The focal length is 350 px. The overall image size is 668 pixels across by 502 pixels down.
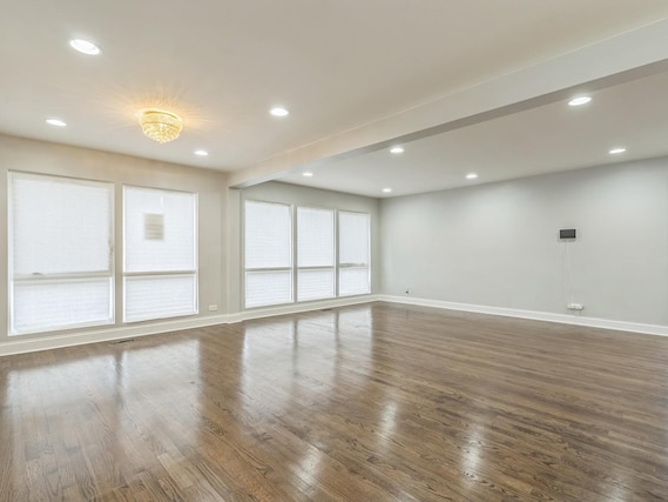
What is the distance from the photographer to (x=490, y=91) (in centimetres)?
297

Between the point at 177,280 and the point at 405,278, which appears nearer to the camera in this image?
the point at 177,280

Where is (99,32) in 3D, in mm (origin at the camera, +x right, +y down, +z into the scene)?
(-1576, -1464, 2308)

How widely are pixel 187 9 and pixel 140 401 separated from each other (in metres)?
3.01

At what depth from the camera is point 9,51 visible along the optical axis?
2505 mm

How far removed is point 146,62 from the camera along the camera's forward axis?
2.70 m

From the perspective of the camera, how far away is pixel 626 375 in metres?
3.65

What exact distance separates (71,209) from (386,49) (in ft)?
15.6

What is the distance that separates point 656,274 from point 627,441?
446 centimetres

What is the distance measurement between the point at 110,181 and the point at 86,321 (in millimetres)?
2065

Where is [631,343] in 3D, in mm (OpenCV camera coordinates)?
(4171, 1305, 4921)

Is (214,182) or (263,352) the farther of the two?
(214,182)

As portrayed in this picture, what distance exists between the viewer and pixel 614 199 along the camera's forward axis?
231 inches

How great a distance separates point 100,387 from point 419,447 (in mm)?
2977

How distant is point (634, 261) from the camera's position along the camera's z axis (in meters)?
5.69

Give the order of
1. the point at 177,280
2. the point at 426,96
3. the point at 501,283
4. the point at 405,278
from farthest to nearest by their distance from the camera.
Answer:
1. the point at 405,278
2. the point at 501,283
3. the point at 177,280
4. the point at 426,96

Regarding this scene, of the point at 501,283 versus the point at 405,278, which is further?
the point at 405,278

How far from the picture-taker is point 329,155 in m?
4.50

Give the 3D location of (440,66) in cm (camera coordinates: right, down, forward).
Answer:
(85, -147, 278)

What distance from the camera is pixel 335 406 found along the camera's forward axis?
9.52 feet

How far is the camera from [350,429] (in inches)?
98.9

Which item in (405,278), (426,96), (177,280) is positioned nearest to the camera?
(426,96)

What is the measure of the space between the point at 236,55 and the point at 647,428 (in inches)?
161
